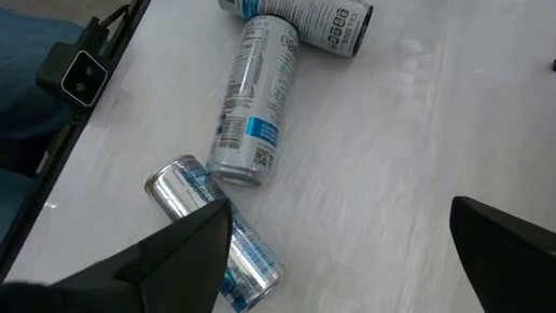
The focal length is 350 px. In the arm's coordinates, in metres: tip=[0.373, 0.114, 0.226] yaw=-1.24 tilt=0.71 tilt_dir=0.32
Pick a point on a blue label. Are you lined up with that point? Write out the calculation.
Blue label: pixel (261, 128)
Spot straight below the gripper: (315, 267)
Offset right in the image ≈ -0.048 m
Offset up in the image ≈ 0.112 m
Image right, in the arm's axes = (cos(yaw), sin(yaw)) = (cos(-1.24), sin(-1.24)) = (0.325, -0.946)
Image up, in the arm's axes = (-sin(yaw), cos(yaw)) = (0.946, 0.325)
Move = offset right · image right + offset up · image up = -0.048 · (0.325, -0.946) + 0.112 · (0.946, 0.325) = (0.090, 0.082) m
Goal = tip + move = (0.373, 0.114) + (0.090, 0.082) = (0.463, 0.196) m
Length of the move = √(0.090² + 0.082²) = 0.122 m
Lined up (within 0.02 m)? 0.122 ≥ 0.02, so no
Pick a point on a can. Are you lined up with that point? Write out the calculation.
Can: pixel (182, 188)
Spot straight below the gripper: (315, 267)
Offset right in the image ≈ -0.114 m
Offset up in the image ≈ 0.061 m
Image right, in the arm's axes = (cos(yaw), sin(yaw)) = (cos(-1.24), sin(-1.24)) = (0.325, -0.946)
Image up, in the arm's axes = (-sin(yaw), cos(yaw)) = (0.946, 0.325)
Move = offset right · image right + offset up · image up = -0.114 · (0.325, -0.946) + 0.061 · (0.946, 0.325) = (0.021, 0.128) m
Goal = tip + move = (0.373, 0.114) + (0.021, 0.128) = (0.394, 0.242) m
Length of the move = √(0.021² + 0.128²) = 0.130 m
Lined up (within 0.02 m)? 0.130 ≥ 0.02, so no
